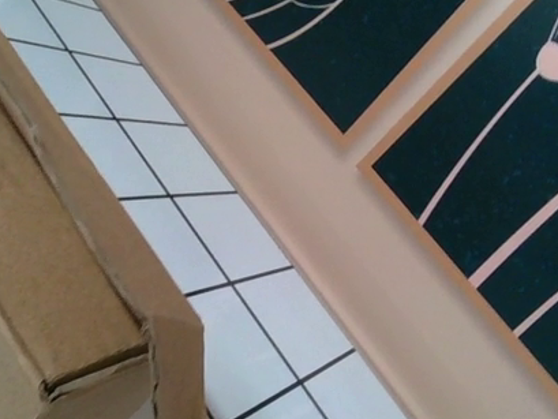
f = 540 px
1. Calculate the distance from pixel (254,52) to pixel (288,298).
[A] 121 centimeters
[B] 27 centimeters
[C] 13 centimeters
[D] 57 centimeters
[B] 27 centimeters
2. Depth reading at pixel (218,269)?
[A] 26 centimeters
[B] 45 centimeters
[B] 45 centimeters
3. I need the actual distance from pixel (448,330) to pixel (225,369), not the on-screen one.
[A] 23 centimeters
[B] 11 centimeters
[C] 6 centimeters
[A] 23 centimeters
